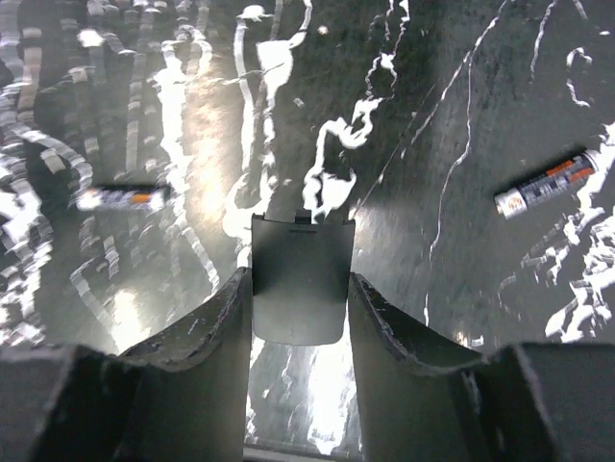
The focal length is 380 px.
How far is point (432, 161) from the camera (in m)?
0.167
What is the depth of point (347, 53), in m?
0.151
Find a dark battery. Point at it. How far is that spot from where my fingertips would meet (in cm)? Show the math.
Where the fingertips would meet: at (306, 284), depth ≈ 14.9 cm
Dark battery: at (560, 178), depth ≈ 15.6 cm
Forward = object depth - fingertip depth = 15.6 - 14.9 = 0.7 cm
Right of the fingertips ≈ 10.6 cm
Down from the fingertips ≈ -4.3 cm
Distance = √(forward² + right² + down²) = √(0.7² + 10.6² + (-4.3)²) = 11.5 cm
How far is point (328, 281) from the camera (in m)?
0.145
